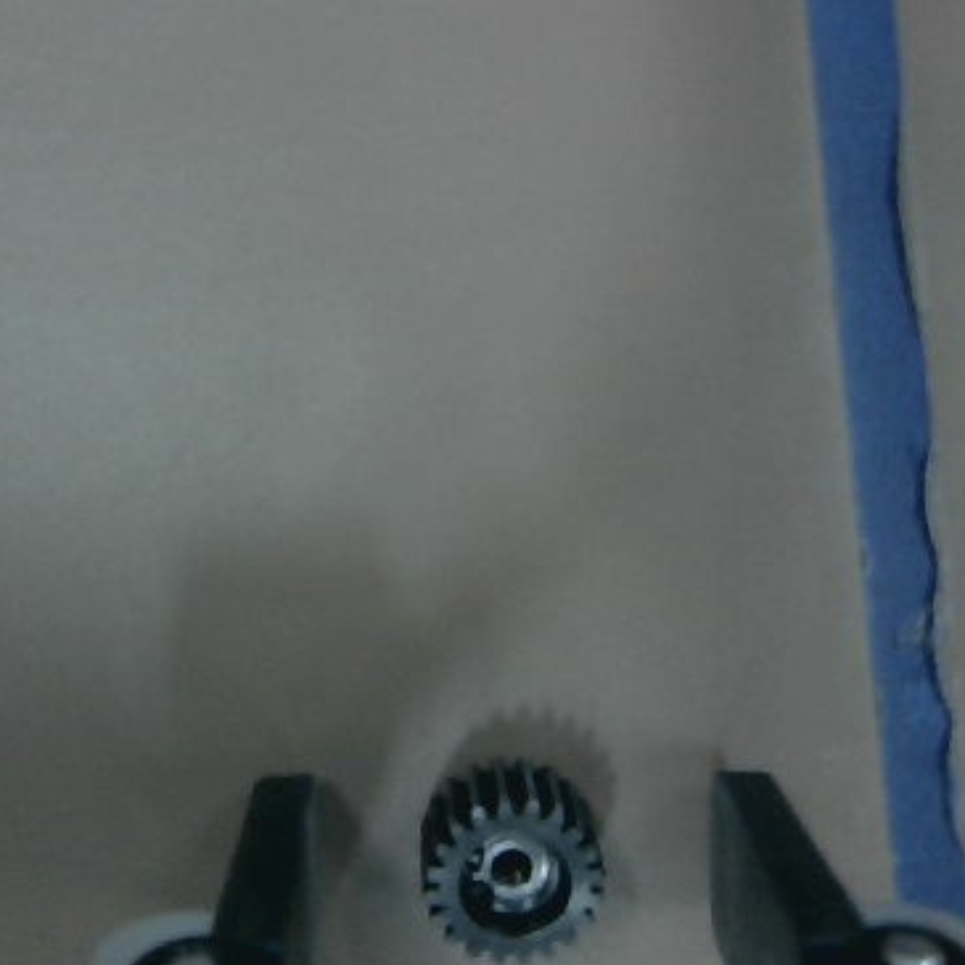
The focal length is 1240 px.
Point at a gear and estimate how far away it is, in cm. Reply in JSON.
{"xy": [511, 865], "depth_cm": 16.4}
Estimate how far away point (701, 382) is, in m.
0.15
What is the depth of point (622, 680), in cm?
16.0
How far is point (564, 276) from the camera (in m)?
0.15
